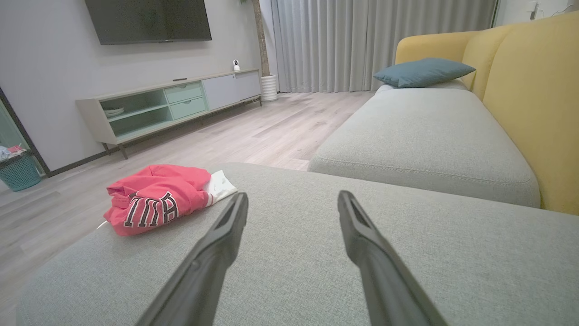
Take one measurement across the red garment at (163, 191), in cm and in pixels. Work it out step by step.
True size ≈ 21.2 cm
Opposite edges: (104, 218), (208, 172)
Size in pixels = √((208 - 104)² + (218 - 172)²) = 114 px
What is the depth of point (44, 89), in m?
1.53
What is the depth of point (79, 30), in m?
1.63
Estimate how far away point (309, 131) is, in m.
1.97
